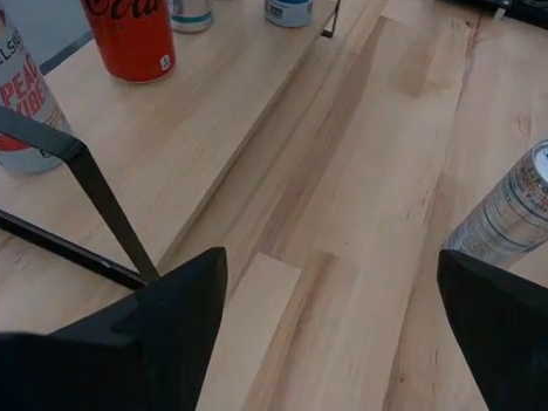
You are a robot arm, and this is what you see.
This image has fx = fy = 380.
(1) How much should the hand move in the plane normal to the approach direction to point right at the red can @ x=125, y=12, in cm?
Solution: Left: 15.4 cm / up: 9.6 cm.
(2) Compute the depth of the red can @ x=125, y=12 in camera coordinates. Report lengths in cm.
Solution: 29.5 cm.
